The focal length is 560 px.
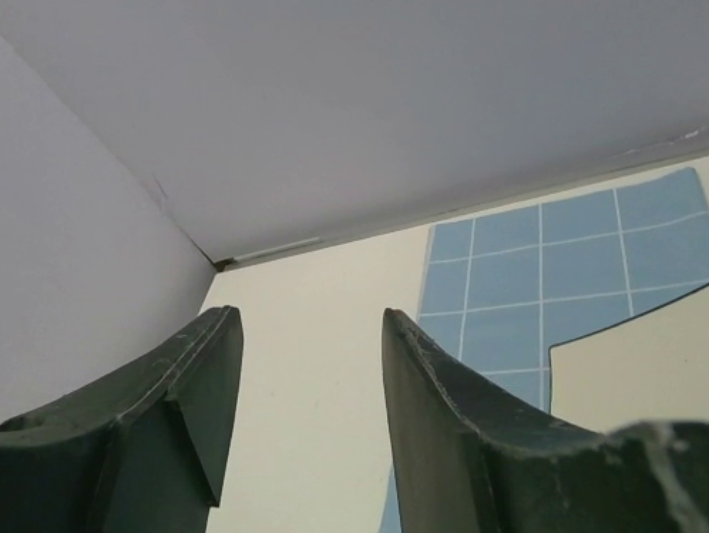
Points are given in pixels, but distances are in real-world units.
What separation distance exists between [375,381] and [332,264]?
22.8cm

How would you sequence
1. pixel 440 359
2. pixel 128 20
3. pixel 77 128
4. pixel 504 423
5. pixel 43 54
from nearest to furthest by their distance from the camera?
pixel 504 423, pixel 440 359, pixel 128 20, pixel 43 54, pixel 77 128

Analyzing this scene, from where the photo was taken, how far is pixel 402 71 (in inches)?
25.66

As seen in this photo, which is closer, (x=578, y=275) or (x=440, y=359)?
(x=440, y=359)

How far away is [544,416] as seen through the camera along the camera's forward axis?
7.9cm

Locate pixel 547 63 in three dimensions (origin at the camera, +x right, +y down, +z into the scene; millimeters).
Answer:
(213, -224, 618)

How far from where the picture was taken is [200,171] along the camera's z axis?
81.9 centimetres

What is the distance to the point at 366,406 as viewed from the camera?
60.2cm

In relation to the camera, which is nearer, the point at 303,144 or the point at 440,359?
the point at 440,359

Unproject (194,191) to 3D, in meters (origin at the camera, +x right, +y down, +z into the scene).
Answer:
(-0.249, -0.116, 0.852)

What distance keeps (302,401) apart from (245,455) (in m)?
0.088

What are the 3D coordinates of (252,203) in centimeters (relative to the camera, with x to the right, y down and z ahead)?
(-15.7, -9.8, 85.1)

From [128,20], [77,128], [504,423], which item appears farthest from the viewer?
[77,128]

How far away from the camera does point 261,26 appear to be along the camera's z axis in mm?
636

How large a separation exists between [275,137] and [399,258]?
0.770ft

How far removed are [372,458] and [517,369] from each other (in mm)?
167

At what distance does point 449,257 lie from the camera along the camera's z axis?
0.700 meters

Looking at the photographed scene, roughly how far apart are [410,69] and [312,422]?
1.376 feet

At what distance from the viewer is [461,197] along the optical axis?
770 mm

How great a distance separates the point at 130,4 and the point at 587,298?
23.95 inches

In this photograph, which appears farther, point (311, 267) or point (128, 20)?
point (311, 267)

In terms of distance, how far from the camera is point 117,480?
6.2 cm

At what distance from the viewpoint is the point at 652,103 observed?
0.634m
